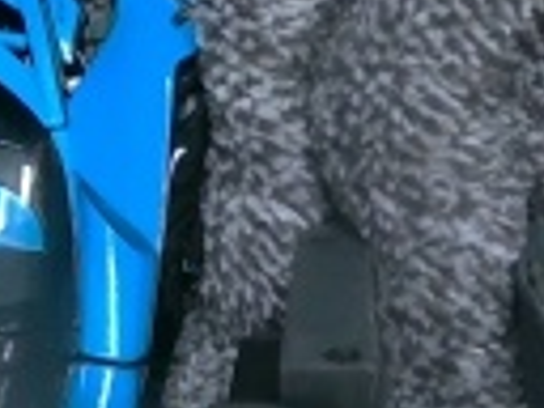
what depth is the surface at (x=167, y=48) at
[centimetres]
10.5cm

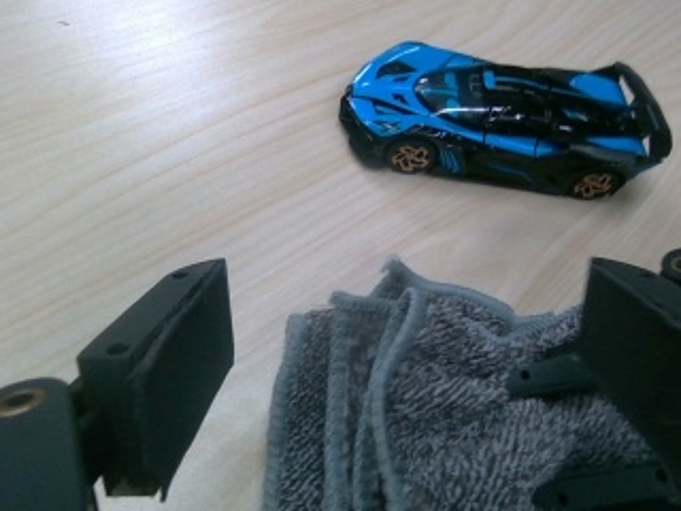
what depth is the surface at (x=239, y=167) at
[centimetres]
20.3cm

